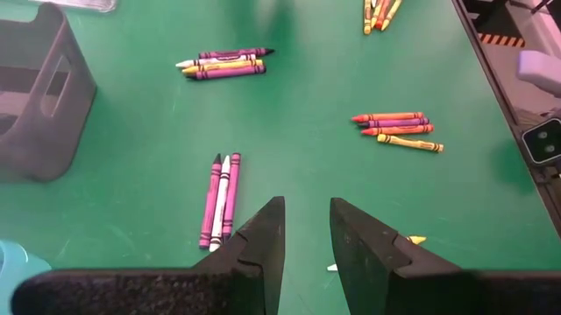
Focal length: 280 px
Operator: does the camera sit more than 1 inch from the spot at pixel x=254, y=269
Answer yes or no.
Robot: Yes.
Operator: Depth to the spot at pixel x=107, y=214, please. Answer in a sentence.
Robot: The camera is separated from the spot at pixel x=107, y=214 by 24.6 centimeters.
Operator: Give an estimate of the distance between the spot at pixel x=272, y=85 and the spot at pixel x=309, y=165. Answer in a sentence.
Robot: A string stretched from the spot at pixel x=272, y=85 to the spot at pixel x=309, y=165 would measure 10.9 centimeters.
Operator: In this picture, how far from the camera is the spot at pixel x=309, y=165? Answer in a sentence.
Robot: The camera sees the spot at pixel x=309, y=165 at a depth of 29.8 centimeters.
